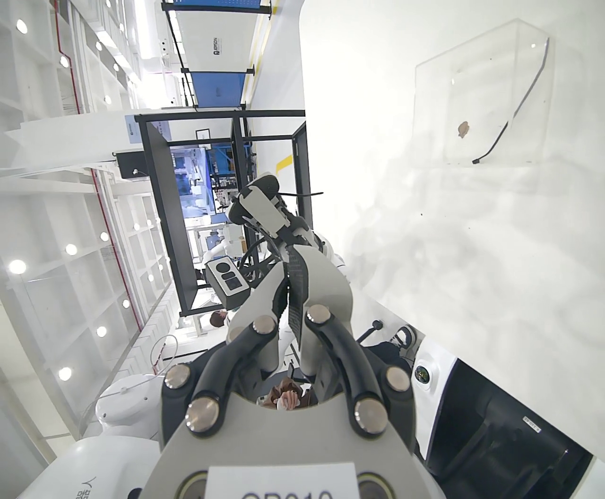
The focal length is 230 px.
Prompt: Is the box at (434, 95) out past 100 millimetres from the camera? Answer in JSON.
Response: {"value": true}

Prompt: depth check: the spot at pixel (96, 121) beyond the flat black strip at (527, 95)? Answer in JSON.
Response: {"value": true}

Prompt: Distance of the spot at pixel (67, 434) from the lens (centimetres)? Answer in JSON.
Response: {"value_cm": 249.7}

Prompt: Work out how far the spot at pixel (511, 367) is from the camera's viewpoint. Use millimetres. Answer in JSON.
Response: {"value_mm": 200}

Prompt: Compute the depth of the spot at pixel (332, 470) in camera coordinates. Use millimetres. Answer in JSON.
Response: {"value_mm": 47}

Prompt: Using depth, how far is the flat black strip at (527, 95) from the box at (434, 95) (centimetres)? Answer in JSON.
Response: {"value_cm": 9.5}

